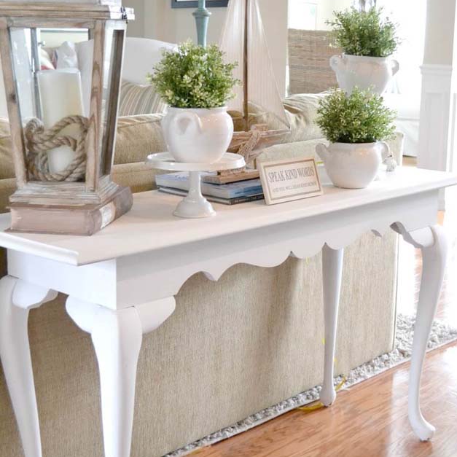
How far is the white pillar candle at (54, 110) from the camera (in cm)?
154.8
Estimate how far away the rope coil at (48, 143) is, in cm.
158.3
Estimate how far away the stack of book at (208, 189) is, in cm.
193.4
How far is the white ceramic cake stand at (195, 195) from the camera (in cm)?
176.5
